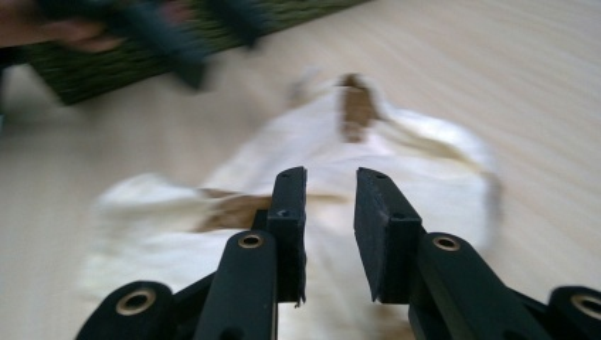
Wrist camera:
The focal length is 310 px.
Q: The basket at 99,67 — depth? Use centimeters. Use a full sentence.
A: In camera coordinates, the basket at 99,67 has a depth of 28.2 cm.
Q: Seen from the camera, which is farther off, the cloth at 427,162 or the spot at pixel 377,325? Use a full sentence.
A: Out of the cloth at 427,162 and the spot at pixel 377,325, the one further from the camera is the cloth at 427,162.
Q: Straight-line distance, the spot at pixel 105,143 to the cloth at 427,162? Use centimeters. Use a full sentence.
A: A straight line from the spot at pixel 105,143 to the cloth at 427,162 would be 25.0 cm long.
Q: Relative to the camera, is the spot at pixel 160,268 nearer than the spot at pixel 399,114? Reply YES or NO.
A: YES
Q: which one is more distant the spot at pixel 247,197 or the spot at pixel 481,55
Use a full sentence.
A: Given the spot at pixel 247,197 and the spot at pixel 481,55, the farther one from the lens is the spot at pixel 481,55.
